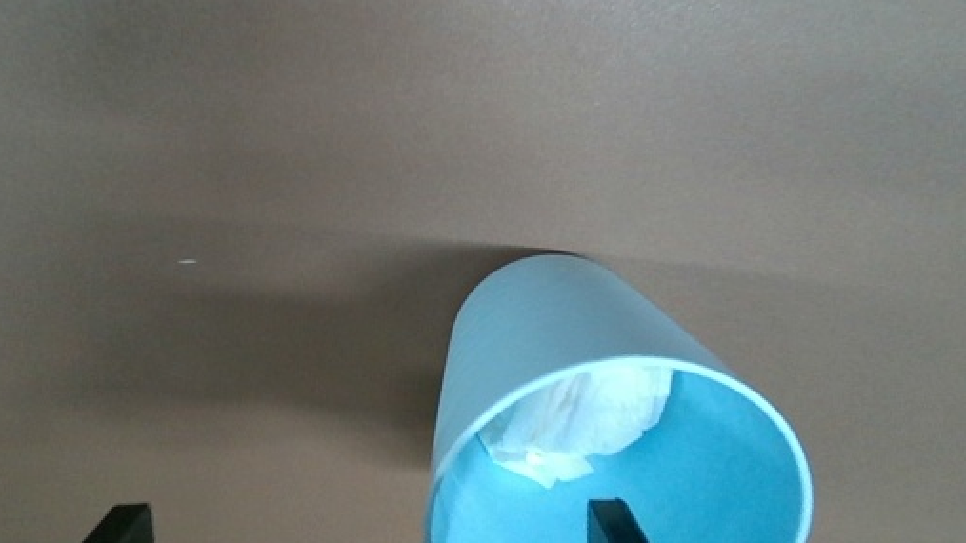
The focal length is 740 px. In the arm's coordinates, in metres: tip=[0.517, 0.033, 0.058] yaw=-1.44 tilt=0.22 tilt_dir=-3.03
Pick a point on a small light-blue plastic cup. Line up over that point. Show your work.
Small light-blue plastic cup: pixel (715, 482)
Where the gripper would land: (384, 379)
Error right in the image ≈ 0.079 m
Error up in the image ≈ 0.001 m
Image right, in the arm's axes = (cos(yaw), sin(yaw)) = (cos(-1.44), sin(-1.44)) = (0.130, -0.991)
Image up, in the arm's axes = (-sin(yaw), cos(yaw)) = (0.991, 0.130)
Move = error right × image right + error up × image up = 0.079 × (0.130, -0.991) + 0.001 × (0.991, 0.130) = (0.011, -0.078) m
New position = tip + move = (0.517, 0.033) + (0.011, -0.078) = (0.528, -0.045) m
Distance to move = √(0.011² + (-0.078)²) = 0.079 m
Lined up before the move (within 0.02 m)? 0.079 ≥ 0.02, so no
